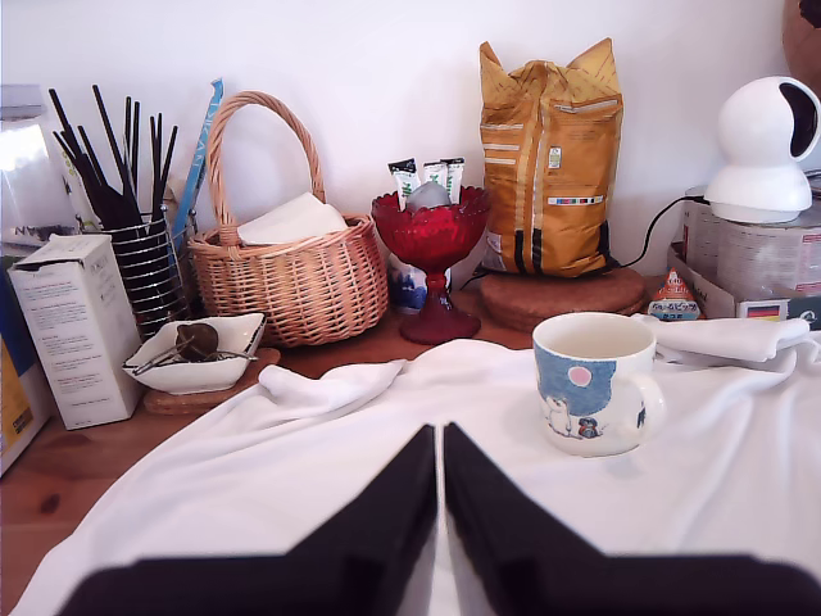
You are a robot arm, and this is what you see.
(1) A puck slides from the cup horizontally toward the right border of the image. Will it go over the image's central vertical line?
[1] no [2] yes
Solution: 1
(2) To fix the centring error on the white cloth seen at 725,481, should the camera be rotated right or left?
[1] left [2] right
Solution: 2
(3) Hit the cup sideways toward the farthest side edge of the frame. Which way is that, left or right?
[1] right [2] left
Solution: 2
